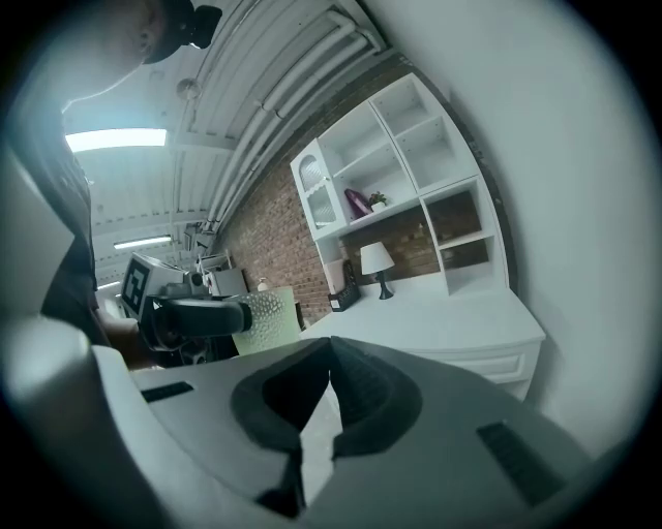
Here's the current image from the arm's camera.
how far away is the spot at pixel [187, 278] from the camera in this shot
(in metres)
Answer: Approximately 0.161 metres
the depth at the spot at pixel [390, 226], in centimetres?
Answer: Approximately 103.5 centimetres
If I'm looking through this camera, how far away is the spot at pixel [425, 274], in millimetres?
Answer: Approximately 948 millimetres
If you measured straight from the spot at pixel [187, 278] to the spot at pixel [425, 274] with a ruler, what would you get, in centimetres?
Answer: Approximately 113.6 centimetres
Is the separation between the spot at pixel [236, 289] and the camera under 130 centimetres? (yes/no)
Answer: No
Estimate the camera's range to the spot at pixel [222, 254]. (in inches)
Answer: Approximately 118.3 inches
